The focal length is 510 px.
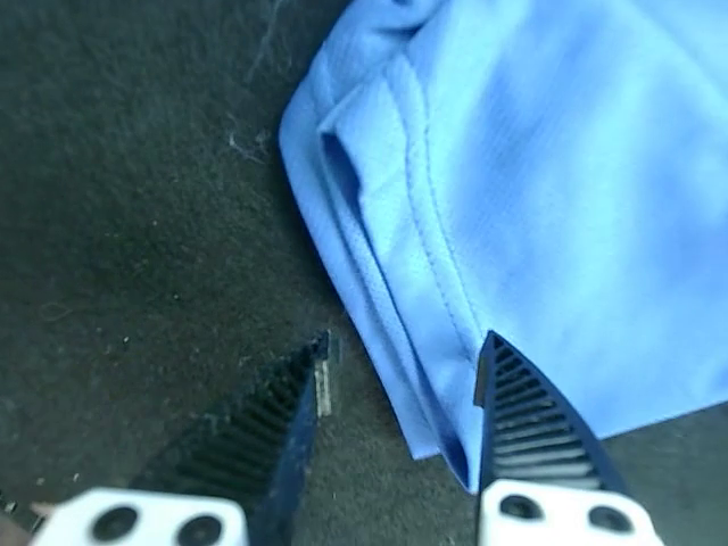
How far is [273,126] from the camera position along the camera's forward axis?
0.135m

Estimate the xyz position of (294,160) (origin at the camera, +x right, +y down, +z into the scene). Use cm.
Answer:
(-2.1, -3.0, 13.5)

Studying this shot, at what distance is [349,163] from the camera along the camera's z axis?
0.429 feet

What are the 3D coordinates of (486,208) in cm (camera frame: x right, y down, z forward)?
(3.1, -1.8, 14.0)

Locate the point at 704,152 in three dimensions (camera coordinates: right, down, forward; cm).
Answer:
(8.5, -3.1, 13.3)

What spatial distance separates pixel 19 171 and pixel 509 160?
0.433ft

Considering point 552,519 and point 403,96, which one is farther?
point 403,96

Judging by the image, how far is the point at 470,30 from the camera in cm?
12.2

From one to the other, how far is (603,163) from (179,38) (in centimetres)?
11.3

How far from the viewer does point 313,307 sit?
155mm

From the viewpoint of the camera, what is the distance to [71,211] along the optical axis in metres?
0.144

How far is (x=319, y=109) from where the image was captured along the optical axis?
0.423ft

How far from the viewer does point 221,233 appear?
14.6cm

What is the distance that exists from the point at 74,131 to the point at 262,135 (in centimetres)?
4.9

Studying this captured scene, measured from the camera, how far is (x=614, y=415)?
0.162m

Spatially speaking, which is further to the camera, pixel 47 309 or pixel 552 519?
pixel 47 309

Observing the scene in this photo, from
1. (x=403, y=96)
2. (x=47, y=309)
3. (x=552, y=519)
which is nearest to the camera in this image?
(x=552, y=519)

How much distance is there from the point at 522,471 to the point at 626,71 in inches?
3.93

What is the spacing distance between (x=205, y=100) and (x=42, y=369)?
10.1 centimetres

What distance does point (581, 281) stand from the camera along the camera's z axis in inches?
5.76

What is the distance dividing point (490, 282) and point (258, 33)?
90 millimetres

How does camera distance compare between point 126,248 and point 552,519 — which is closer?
point 552,519

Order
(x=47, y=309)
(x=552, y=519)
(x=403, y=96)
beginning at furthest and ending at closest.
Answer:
(x=47, y=309), (x=403, y=96), (x=552, y=519)
